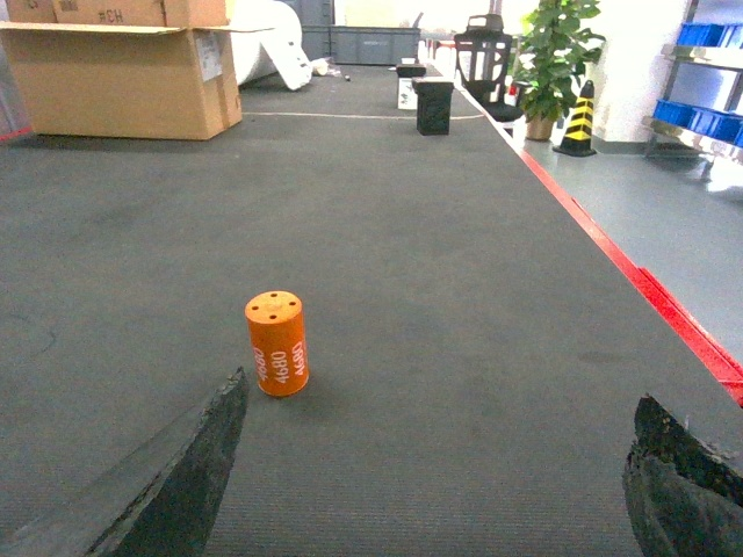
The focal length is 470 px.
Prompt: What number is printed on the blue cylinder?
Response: The cylinder is orange, not blue, and it has 4680 printed on it.

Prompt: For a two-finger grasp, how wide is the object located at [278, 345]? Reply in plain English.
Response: Just about 4.3 centimetres.

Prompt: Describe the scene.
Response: An orange cylinder stands upright on a wide dark grey surface, with two dark gripper fingers at the bottom of the view. Cardboard boxes sit at the back left, and a black box stands farther back. Beyond a red strip on the right are a plant, a striped post and a rack of blue bins.

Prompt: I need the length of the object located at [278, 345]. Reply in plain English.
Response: About 9.1 centimetres, I think.

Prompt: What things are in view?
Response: In view are an orange cylinder, dark gripper fingers, cardboard boxes, a black box, a dark chair, a leafy plant, a black and yellow striped post and blue bins on a rack.

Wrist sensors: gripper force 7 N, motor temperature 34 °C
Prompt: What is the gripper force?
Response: The gripper force is 7 N.

